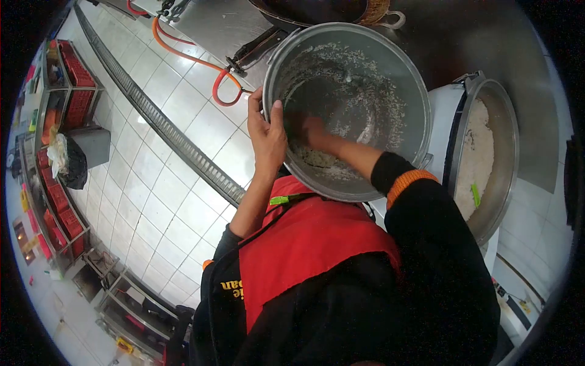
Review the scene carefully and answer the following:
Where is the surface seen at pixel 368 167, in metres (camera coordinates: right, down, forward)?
(0.127, -0.025, 0.299)

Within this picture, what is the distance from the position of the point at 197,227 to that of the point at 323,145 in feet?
4.434

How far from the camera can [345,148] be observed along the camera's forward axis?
346 millimetres

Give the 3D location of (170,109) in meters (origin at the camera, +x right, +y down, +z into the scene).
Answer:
(-0.904, -0.544, 1.089)

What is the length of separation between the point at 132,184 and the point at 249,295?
1.746 metres

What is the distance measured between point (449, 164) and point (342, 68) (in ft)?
1.305

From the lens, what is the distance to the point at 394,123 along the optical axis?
433 millimetres

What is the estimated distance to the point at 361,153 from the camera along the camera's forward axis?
0.318m

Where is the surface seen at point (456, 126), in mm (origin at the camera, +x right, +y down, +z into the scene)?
(314, -109, 244)

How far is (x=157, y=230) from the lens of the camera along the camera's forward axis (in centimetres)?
134.6

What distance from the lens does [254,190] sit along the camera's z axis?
0.974 ft

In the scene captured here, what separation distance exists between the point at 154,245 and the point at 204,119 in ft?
4.343

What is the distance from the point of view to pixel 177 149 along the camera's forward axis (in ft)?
4.050

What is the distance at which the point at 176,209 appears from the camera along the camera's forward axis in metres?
1.319

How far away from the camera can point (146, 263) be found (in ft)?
4.741

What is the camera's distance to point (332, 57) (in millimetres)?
400
